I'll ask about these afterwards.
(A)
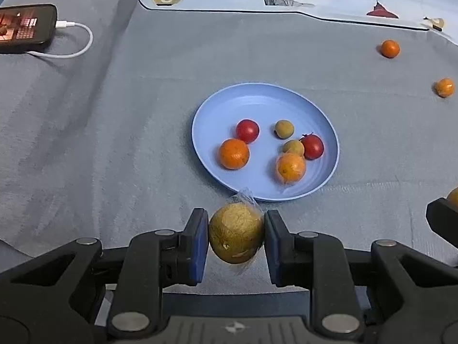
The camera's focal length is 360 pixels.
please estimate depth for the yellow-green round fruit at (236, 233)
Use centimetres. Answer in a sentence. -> Measured from the camera, the yellow-green round fruit at (236, 233) is 12.6 centimeters away.
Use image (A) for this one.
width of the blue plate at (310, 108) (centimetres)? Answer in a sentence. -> The blue plate at (310, 108) measures 19.8 centimeters across.
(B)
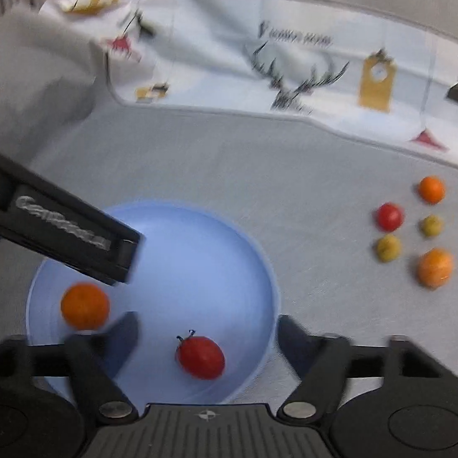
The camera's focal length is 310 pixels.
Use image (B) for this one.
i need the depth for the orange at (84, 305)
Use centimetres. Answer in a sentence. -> Measured from the camera, the orange at (84, 305) is 21.2 centimeters away.
